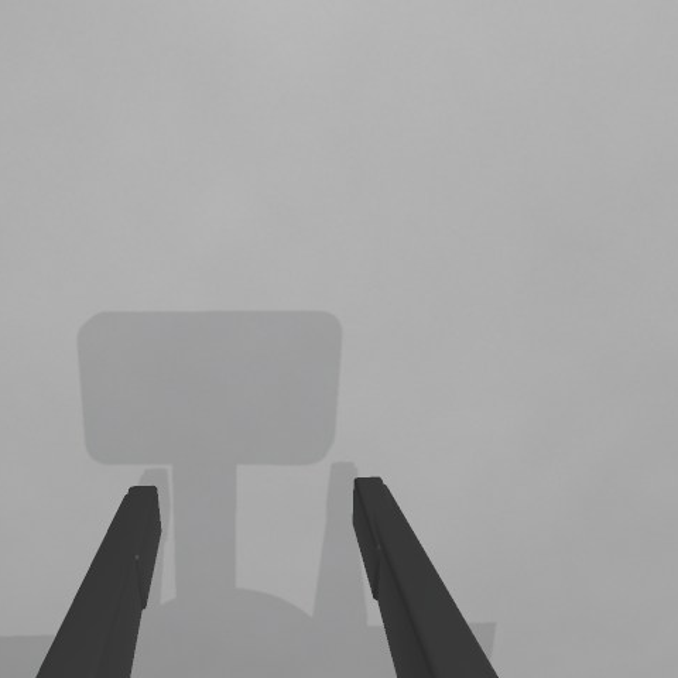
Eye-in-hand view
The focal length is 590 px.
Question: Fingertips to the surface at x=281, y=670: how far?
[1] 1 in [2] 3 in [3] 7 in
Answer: 2

